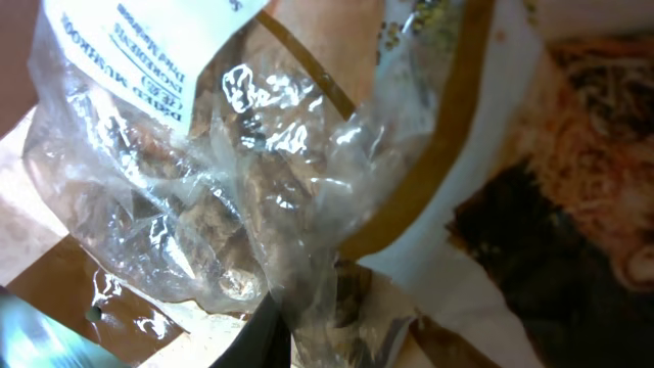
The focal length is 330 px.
range point (272,314) to point (283,325) (cm) ... 0.7
point (283,325) distance from viewpoint (cm) ... 7.9
range to point (272,314) (cm) ... 7.4
